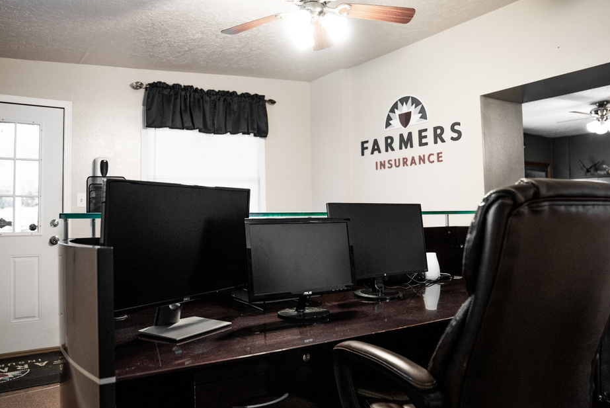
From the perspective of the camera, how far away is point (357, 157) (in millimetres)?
4617

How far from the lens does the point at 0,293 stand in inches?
144

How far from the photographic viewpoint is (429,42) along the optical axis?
384 centimetres

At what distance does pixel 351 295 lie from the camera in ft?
6.73

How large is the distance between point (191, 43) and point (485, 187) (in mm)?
2770

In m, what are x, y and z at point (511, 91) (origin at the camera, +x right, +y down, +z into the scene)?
(1.62, -0.88, 3.38)

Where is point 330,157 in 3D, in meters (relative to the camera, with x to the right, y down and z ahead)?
(0.28, -0.52, 4.83)

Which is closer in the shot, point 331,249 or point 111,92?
point 331,249

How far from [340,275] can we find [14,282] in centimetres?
336

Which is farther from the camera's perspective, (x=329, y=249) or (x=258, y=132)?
(x=258, y=132)

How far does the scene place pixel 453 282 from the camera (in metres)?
2.41

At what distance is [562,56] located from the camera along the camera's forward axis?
2.97m

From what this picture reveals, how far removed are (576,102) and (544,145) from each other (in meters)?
2.58

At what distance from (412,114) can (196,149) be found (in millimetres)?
2232

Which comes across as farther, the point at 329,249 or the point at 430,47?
the point at 430,47

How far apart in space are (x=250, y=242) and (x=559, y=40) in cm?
276

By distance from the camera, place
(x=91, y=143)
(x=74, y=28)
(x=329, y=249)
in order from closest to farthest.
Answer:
1. (x=329, y=249)
2. (x=74, y=28)
3. (x=91, y=143)

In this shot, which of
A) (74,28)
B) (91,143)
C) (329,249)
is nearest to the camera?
(329,249)

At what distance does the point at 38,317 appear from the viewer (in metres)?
3.78

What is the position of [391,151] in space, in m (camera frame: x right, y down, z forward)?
(0.85, -0.52, 4.24)

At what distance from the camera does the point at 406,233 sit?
2.13 metres

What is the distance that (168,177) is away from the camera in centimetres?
442

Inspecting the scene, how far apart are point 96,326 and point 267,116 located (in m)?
4.09
